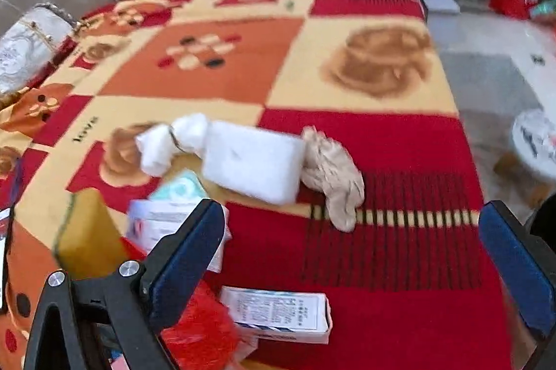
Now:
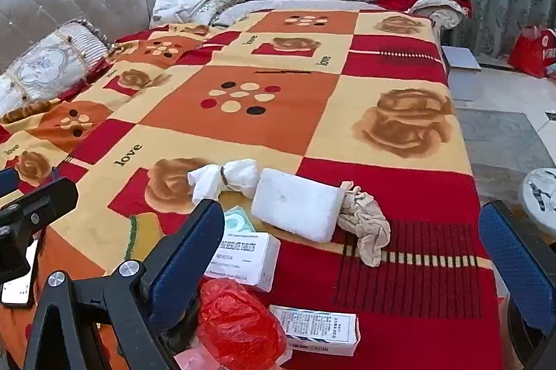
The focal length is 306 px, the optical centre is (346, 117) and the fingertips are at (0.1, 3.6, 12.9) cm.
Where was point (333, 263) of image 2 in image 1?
[299, 229]
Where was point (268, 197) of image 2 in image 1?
[219, 155]
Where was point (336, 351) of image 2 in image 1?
[307, 339]
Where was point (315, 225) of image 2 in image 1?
[274, 184]
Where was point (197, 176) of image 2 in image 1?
[145, 140]
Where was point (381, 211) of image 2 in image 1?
[352, 162]
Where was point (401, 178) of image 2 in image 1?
[376, 122]
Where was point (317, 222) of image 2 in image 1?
[277, 180]
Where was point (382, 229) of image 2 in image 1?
[354, 185]
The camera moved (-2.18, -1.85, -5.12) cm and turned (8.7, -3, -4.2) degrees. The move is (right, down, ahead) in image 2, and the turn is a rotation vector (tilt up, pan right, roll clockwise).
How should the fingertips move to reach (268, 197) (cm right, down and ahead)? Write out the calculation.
In image 1: (219, 155)
Lens distortion: too large to triangulate
Depth ≈ 30.0 cm
Right of the camera ≈ -8.1 cm
Down from the camera ≈ 8.2 cm
From the fingertips = (right, down, depth) - fingertips = (-8.1, 8.2, 30.0) - (0.1, 3.6, 12.9) = (-8.2, 4.6, 17.1) cm
Would the fingertips close on that exact spot? no
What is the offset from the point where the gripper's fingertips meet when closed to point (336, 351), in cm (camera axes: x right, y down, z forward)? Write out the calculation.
In image 1: (307, 339)
Lens distortion: too large to triangulate
Depth ≈ 18.8 cm
Right of the camera ≈ -0.8 cm
Down from the camera ≈ 18.4 cm
From the fingertips = (right, down, depth) - fingertips = (-0.8, 18.4, 18.8) - (0.1, 3.6, 12.9) = (-0.9, 14.8, 5.9) cm
Would the fingertips close on that exact spot? no
